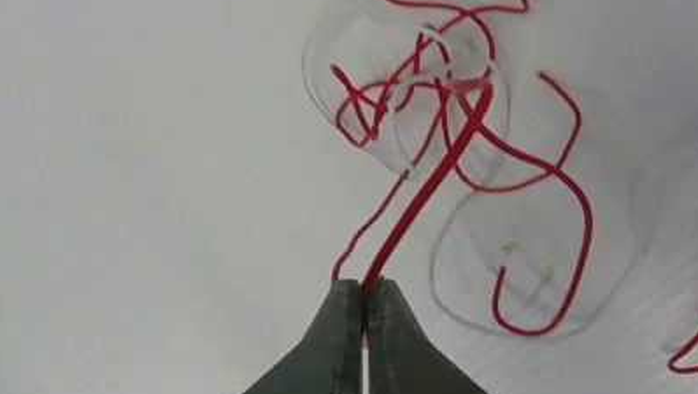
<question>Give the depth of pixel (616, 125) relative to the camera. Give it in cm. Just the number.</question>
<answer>24.3</answer>
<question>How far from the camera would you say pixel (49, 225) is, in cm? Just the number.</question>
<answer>32.3</answer>
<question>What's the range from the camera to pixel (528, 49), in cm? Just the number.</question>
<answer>25.1</answer>
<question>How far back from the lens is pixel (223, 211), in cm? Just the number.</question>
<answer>29.4</answer>
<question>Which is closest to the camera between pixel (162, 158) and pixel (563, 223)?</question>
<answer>pixel (563, 223)</answer>
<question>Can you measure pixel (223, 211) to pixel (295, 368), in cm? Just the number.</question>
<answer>20.4</answer>
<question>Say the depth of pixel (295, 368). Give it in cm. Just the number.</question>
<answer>9.5</answer>
